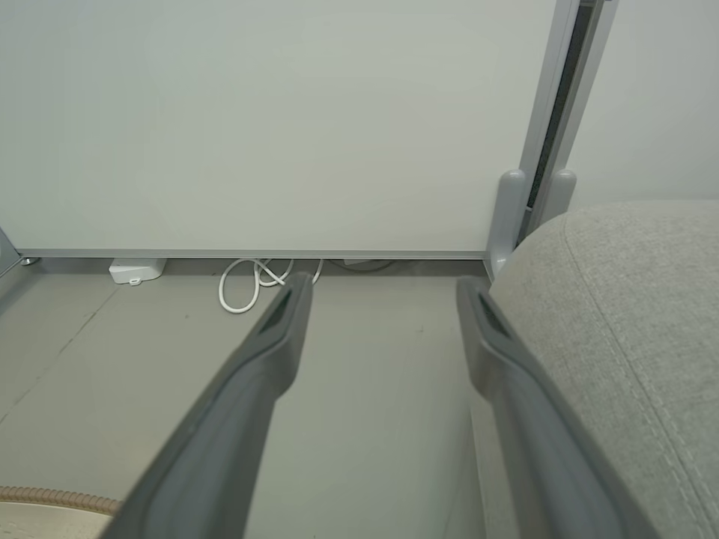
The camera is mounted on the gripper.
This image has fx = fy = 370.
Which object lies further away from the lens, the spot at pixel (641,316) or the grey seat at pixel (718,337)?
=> The spot at pixel (641,316).
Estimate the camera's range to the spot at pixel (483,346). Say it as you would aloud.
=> Eight centimetres.
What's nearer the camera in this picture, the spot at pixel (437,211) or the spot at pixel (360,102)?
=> The spot at pixel (360,102).
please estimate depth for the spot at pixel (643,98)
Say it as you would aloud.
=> Forty-eight centimetres.
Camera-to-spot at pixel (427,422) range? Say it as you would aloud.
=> Fifty-one centimetres.
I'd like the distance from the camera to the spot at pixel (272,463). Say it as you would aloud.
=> Forty-eight centimetres.
